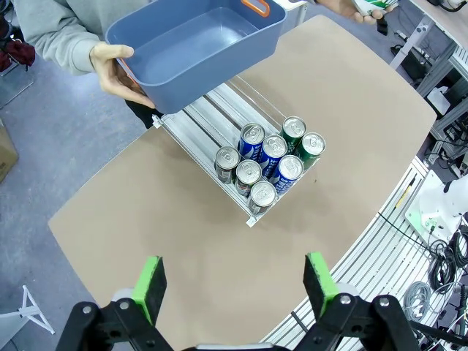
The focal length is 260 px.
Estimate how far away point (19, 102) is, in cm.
171.9
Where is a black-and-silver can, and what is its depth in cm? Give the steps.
Position in the image: (228, 157)
Endpoints: (215, 161), (236, 167)
Apparent span = sqrt((236 - 215)**2 + (167 - 161)**2) = 22 px
True span ~ 4.3 cm
Depth = focal length * true span / apparent span = 260 * 4.3 / 22 = 50.8 cm
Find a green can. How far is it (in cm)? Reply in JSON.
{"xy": [312, 145], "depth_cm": 53.3}
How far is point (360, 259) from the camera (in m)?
0.73
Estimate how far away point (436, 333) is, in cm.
47.2
